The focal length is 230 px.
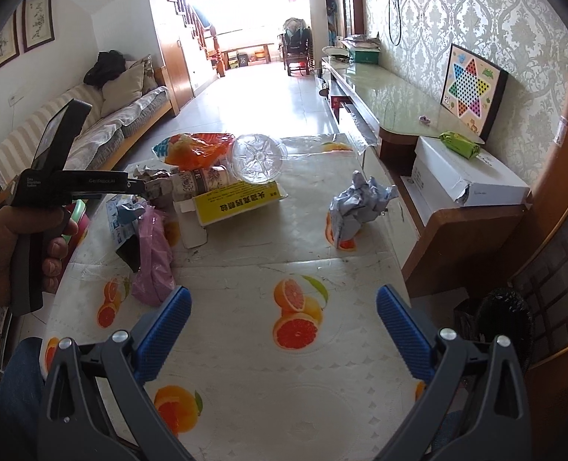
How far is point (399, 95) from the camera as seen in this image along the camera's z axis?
734mm

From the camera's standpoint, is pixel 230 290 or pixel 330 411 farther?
pixel 230 290

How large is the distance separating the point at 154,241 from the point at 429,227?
47.0cm

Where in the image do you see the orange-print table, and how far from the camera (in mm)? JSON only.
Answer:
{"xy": [286, 398], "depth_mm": 159}

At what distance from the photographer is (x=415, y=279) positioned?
0.514 metres

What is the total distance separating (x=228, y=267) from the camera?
0.834 feet

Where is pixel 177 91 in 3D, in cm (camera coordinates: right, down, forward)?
(-118.5, -152.5, 197.2)

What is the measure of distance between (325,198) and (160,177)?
25.9cm

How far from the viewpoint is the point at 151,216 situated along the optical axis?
0.253 m

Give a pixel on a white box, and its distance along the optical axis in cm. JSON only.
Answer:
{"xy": [468, 175], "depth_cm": 35.9}

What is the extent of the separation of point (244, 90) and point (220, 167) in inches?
99.54

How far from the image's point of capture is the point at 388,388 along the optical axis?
0.493 feet

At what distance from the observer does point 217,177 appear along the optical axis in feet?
1.052

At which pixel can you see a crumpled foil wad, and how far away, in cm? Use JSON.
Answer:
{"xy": [357, 209], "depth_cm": 23.3}

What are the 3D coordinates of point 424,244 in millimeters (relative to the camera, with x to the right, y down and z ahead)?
(296, 33, 419)

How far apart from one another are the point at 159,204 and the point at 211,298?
181 millimetres

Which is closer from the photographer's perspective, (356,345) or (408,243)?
(356,345)

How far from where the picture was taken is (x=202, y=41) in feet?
7.853

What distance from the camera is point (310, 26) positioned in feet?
6.707

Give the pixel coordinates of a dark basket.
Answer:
[502, 324]

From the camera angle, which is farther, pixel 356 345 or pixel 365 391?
pixel 356 345
